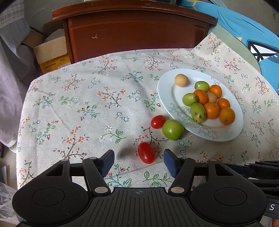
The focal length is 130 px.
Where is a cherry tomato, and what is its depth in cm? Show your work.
Pixel: (146, 152)
Edge pixels: (140, 143), (152, 162)
Size in the image = sqrt((152 - 140)**2 + (162 - 143)**2) = 22 px
Real size ~ 3.1 cm
Depth = focal length * real size / size in the image = 130 * 3.1 / 22 = 18.3 cm
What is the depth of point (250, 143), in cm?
20.2
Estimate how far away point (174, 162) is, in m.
0.113
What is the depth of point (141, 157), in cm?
16.9
